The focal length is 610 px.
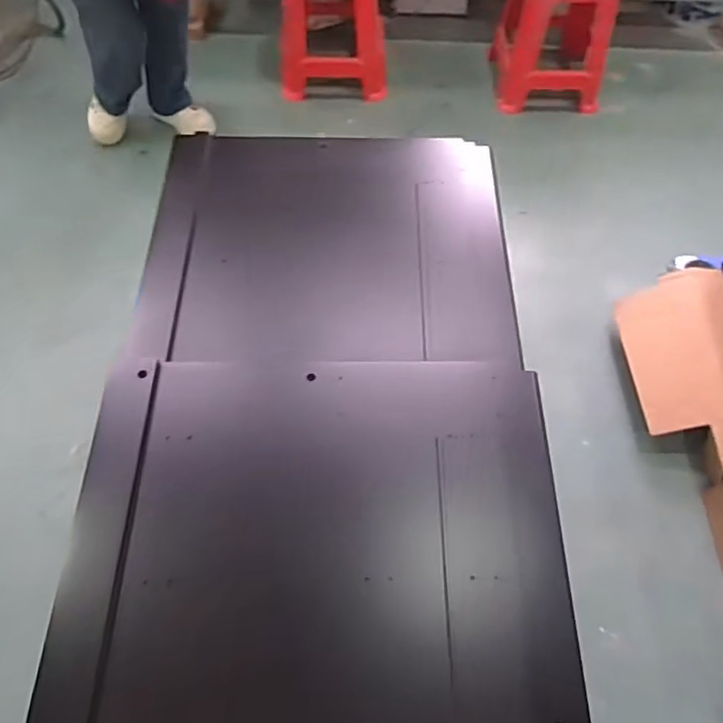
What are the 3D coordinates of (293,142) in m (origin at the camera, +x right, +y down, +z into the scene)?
(-0.146, -0.475, 1.358)

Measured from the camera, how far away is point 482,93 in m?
2.425

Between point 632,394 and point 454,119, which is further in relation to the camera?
point 454,119

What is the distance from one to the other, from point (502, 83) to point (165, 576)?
2.199 meters

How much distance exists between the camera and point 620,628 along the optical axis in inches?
55.97

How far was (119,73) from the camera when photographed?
6.723ft

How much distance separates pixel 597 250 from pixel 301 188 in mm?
1047

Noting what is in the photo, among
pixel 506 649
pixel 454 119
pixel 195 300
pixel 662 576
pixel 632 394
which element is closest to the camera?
pixel 506 649

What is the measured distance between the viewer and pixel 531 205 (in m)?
2.029

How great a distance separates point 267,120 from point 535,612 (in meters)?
2.046

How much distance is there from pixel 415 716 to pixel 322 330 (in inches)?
24.70

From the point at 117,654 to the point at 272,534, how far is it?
238mm

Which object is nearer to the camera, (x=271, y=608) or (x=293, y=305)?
(x=271, y=608)

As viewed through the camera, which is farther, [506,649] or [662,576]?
[662,576]

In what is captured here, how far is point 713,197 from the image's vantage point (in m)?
1.982

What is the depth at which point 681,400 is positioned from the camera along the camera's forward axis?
5.182ft

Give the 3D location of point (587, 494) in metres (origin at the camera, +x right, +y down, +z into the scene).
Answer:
(0.611, 0.358, 1.597)

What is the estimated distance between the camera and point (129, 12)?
6.062ft

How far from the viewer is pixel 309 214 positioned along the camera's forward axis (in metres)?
1.264

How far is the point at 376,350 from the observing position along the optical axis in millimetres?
1059

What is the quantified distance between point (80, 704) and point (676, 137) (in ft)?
8.182

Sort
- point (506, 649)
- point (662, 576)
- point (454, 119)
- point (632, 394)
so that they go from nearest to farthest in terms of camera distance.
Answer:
point (506, 649) → point (662, 576) → point (632, 394) → point (454, 119)

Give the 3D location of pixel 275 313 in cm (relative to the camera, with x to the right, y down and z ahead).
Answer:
(-15.2, -8.4, 110.4)
